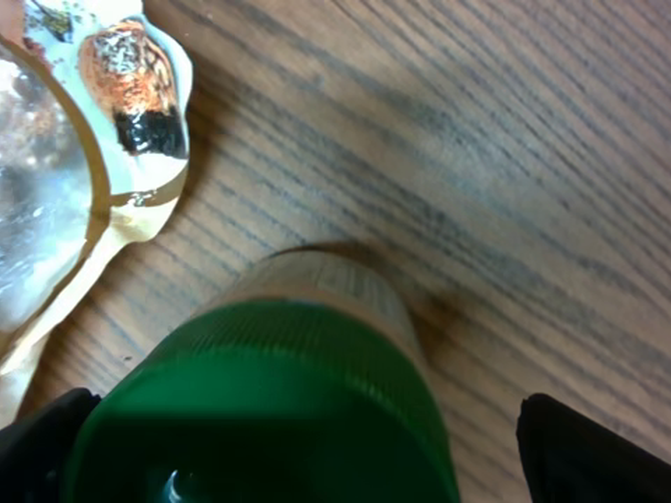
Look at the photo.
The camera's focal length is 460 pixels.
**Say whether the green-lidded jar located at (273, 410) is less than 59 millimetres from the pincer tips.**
Yep

